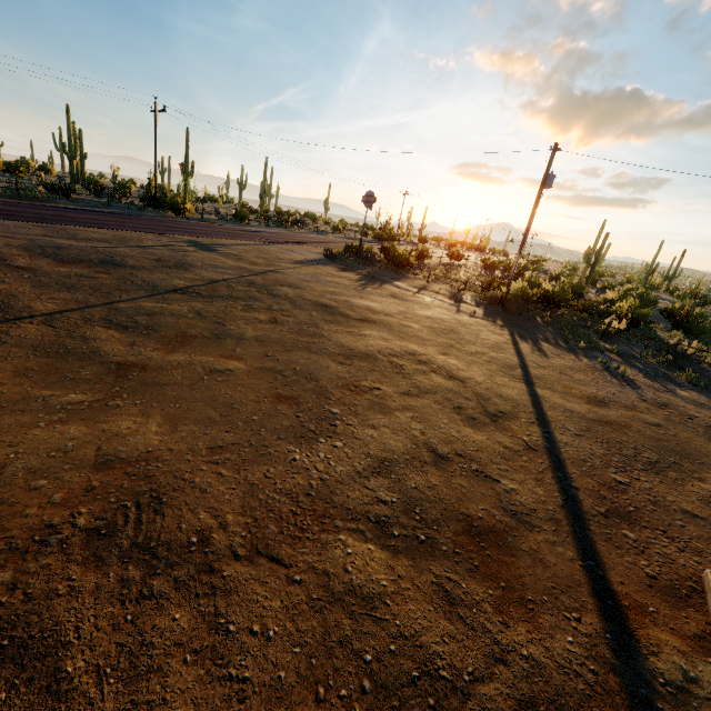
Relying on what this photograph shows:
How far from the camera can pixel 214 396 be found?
608 centimetres

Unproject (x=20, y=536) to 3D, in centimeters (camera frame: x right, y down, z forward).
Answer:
(-303, 163, 322)

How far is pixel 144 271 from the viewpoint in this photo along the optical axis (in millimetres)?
12336

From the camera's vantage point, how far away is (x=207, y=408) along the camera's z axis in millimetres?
5711

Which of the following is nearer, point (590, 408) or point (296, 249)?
point (590, 408)

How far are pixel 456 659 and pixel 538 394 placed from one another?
279 inches

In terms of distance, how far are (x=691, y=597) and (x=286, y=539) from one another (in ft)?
15.1

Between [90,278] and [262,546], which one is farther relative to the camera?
[90,278]

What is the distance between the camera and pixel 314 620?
9.92 ft

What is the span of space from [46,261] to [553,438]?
1488 cm

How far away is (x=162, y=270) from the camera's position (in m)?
12.9

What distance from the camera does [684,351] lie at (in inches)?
581

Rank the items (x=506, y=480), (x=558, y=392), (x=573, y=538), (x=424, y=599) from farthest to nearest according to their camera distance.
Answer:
(x=558, y=392), (x=506, y=480), (x=573, y=538), (x=424, y=599)

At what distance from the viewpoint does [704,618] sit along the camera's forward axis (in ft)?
12.4

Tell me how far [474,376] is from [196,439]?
22.3 feet

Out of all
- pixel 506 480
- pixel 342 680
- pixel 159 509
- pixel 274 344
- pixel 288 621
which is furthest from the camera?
pixel 274 344

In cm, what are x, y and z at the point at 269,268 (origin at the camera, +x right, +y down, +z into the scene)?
(-405, -410, 1670)

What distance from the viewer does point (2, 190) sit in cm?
2397

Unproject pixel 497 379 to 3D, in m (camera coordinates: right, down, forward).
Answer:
(3.69, 0.62, 9.27)

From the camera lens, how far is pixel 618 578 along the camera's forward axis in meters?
4.08

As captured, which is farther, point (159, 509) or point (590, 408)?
point (590, 408)

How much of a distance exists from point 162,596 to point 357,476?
2.49 m

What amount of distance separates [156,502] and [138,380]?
2.98 m
